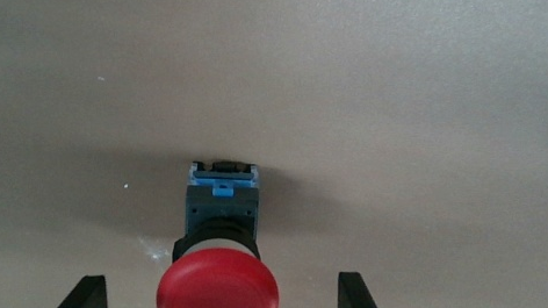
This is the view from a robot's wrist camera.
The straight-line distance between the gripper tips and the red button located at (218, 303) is 3 centimeters.
